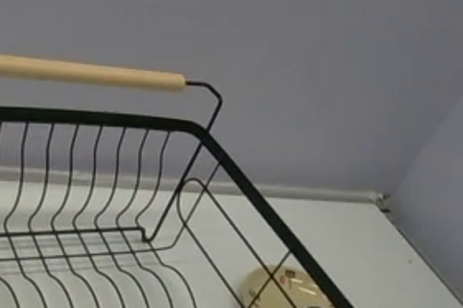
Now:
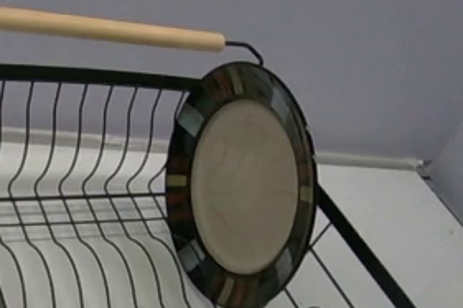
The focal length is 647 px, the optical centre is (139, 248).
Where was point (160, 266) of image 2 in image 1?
[129, 297]
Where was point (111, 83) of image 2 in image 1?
[76, 122]
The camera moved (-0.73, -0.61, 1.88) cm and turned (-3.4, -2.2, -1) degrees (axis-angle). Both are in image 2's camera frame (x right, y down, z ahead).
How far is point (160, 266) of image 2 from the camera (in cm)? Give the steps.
In image 1: (129, 297)
Lens distortion: small
Without the rotation = (129, 297) rotated by (3.4, 2.2, 1) degrees = (153, 259)
Parallax in x = 153 - 160 = -7 px, too small to triangulate
Estimated depth ≈ 65.7 cm
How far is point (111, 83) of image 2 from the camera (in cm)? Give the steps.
In image 1: (76, 122)
Lens distortion: small
Without the rotation = (76, 122) rotated by (3.4, 2.2, 1) degrees = (103, 81)
Parallax in x = 103 - 111 = -8 px, too small to triangulate
Estimated depth ≈ 59.5 cm
